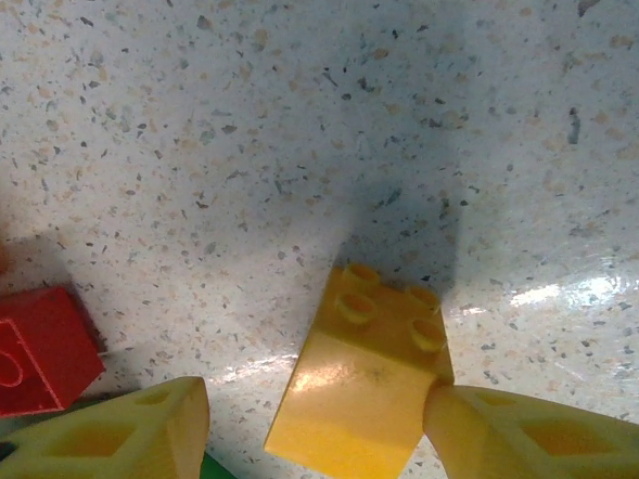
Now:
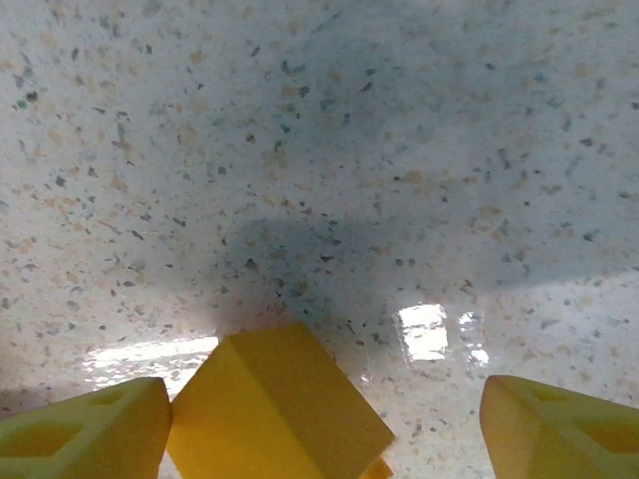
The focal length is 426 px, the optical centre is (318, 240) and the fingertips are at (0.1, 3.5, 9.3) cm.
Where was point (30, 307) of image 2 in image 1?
[18, 136]
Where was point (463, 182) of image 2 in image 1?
out of view
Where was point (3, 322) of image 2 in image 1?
[1, 160]
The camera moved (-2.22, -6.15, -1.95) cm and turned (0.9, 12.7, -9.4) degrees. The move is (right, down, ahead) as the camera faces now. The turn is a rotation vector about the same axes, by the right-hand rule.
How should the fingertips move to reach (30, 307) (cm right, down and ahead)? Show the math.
Match in image 1: (18, 136)
Lens distortion: small
With the camera's turn undone = (18, 136) rotated by (-0.9, -12.7, 9.4) degrees = (-122, 56)
Disparity in y = 56 - 307 = -251 px
Pixels from centre = 56 - 240 = -184 px
Depth = (focal length * move down - pixels from centre * move ahead) / disparity = (426 * (-6.15) - (-184) * (-1.95)) / (-251) = (-2619.9 - 358.8) / (-251) = -2978.7 / (-251) = 11.9 cm
Right of the camera = (x - centre x) * depth / focal length = (30 - 318) * 11.9 / 426 = -8.0 cm
Down from the camera = (y - centre y) * depth / focal length = (307 - 240) * 11.9 / 426 = 1.9 cm
From the fingertips = (right, down, depth) - fingertips = (-8.0, 1.9, 11.9) - (0.1, 3.5, 9.3) = (-8.1, -1.6, 2.6) cm
Between the fingers? no
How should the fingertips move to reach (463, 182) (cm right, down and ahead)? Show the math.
Match in image 1: out of view, so can't triangulate
Depth by eye: about 10.4 cm
Right of the camera = (x - centre x) * depth / focal length = (463 - 318) * 10.4 / 426 = 3.5 cm
Down from the camera = (y - centre y) * depth / focal length = (182 - 240) * 10.4 / 426 = -1.4 cm
From the fingertips = (right, down, depth) - fingertips = (3.5, -1.4, 10.4) - (0.1, 3.5, 9.3) = (3.4, -4.9, 1.1) cm
Between the fingers? no
